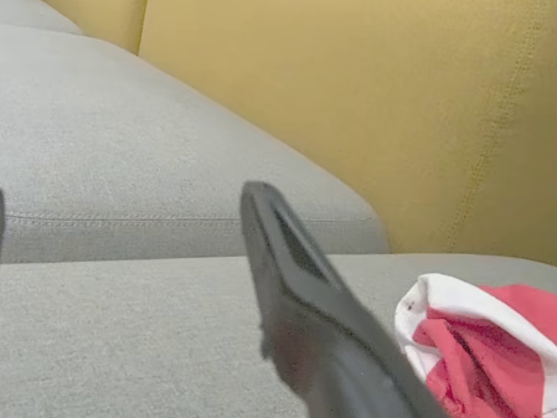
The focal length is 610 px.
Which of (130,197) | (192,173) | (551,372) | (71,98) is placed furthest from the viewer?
(71,98)

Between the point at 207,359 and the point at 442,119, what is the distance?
0.566 metres

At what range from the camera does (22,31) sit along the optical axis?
1.279 metres

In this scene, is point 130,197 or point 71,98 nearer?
point 130,197

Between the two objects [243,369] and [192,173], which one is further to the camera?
[192,173]

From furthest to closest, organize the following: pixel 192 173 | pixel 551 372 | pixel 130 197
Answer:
pixel 192 173 > pixel 130 197 > pixel 551 372

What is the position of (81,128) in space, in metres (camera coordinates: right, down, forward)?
(-0.237, -0.097, 0.710)

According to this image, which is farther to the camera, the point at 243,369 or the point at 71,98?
the point at 71,98

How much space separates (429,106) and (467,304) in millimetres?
521

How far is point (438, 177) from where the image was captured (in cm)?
82.9

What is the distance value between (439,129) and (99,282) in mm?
548

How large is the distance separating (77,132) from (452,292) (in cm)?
48.7

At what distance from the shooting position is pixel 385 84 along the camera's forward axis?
892 millimetres

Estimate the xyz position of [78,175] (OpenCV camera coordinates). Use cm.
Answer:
(-20.5, -3.3, 60.8)

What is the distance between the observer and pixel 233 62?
1.207 meters

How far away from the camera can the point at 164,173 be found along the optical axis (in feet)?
2.217

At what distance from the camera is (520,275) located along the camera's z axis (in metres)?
0.679

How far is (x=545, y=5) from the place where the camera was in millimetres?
767

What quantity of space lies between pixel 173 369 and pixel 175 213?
0.320 m

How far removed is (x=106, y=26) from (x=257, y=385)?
1.610 metres

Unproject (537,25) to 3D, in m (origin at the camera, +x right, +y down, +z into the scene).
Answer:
(0.289, -0.211, 0.766)

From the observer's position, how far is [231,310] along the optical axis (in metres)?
0.410

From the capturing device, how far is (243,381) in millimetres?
337
